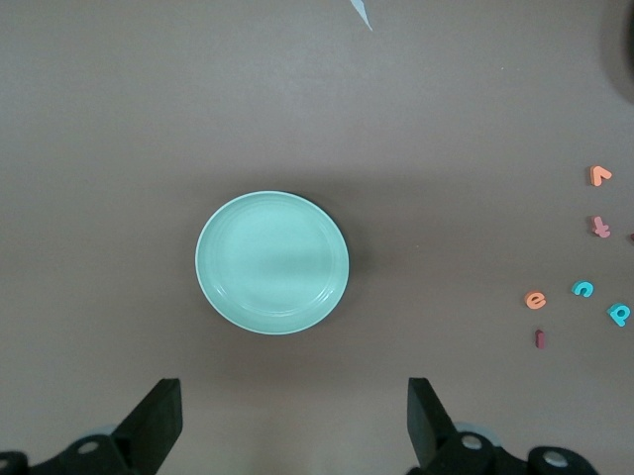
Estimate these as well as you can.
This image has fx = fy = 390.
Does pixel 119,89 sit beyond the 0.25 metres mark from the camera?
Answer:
Yes.
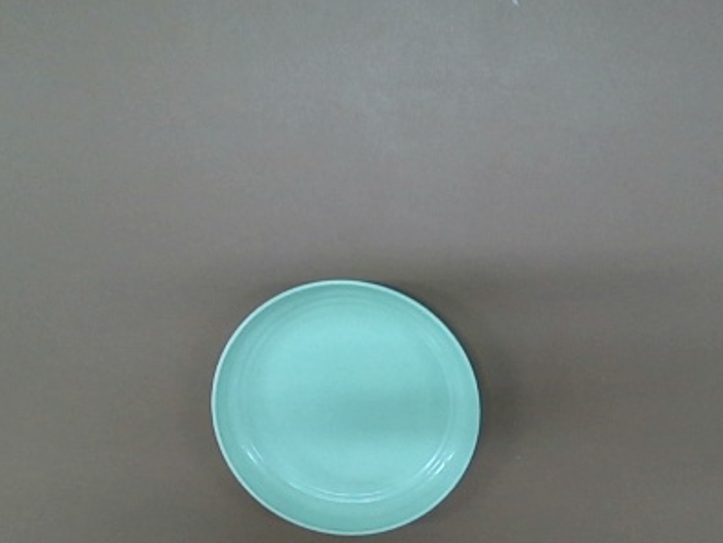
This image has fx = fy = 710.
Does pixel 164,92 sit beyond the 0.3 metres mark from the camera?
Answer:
Yes.
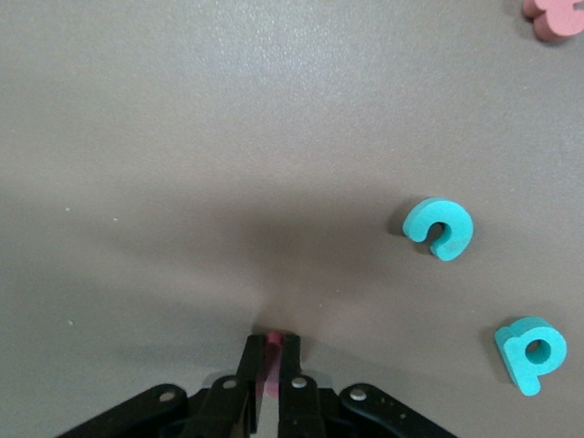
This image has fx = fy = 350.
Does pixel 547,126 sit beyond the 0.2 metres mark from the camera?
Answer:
No.
